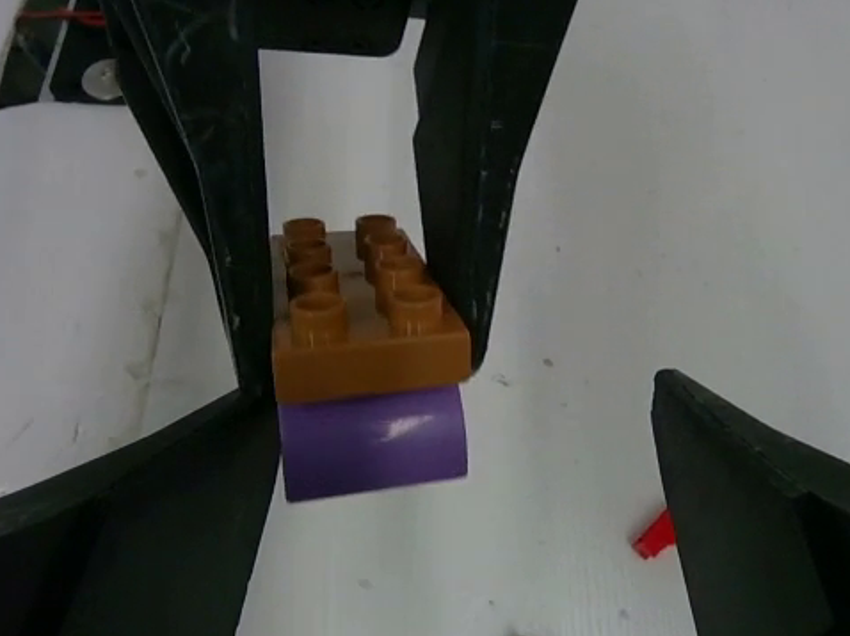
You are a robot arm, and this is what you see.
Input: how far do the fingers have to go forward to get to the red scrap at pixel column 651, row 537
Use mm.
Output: 47
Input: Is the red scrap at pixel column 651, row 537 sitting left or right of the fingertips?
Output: right
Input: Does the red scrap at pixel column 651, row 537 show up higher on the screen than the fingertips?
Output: no
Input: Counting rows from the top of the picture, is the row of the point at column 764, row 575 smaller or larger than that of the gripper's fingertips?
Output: larger
